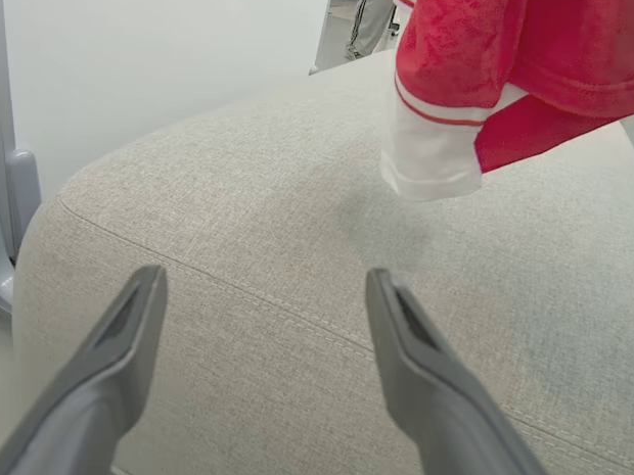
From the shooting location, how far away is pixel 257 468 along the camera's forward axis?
0.32 metres

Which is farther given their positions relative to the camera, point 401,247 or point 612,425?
point 401,247

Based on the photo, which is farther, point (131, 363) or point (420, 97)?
point (420, 97)

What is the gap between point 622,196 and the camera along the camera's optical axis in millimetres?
534

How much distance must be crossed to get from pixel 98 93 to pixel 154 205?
438mm

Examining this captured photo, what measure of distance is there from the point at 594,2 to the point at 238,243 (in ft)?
0.76

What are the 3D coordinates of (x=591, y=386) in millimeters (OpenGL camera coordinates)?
(153, -84, -297)

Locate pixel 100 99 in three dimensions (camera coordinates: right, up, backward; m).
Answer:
(-0.318, 0.206, -0.710)

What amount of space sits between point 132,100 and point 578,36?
26.77 inches

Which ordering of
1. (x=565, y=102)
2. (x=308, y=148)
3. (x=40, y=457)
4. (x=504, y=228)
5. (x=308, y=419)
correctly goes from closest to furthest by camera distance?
(x=40, y=457)
(x=565, y=102)
(x=308, y=419)
(x=504, y=228)
(x=308, y=148)

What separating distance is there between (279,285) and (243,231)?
0.169 feet

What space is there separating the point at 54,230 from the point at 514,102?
32.4 cm

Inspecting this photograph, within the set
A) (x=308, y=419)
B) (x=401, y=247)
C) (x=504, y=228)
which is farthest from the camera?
(x=504, y=228)

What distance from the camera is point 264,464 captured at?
12.49 inches

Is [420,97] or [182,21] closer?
[420,97]

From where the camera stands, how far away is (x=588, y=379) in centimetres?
30.0

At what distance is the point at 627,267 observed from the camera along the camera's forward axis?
405 millimetres

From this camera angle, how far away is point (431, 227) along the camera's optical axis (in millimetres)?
383

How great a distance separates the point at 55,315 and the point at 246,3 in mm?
816

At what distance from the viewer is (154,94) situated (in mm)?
819

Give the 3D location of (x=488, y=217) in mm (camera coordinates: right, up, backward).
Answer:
(133, 16, -411)

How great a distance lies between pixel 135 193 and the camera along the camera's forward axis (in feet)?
1.21

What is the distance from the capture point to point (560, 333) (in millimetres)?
320
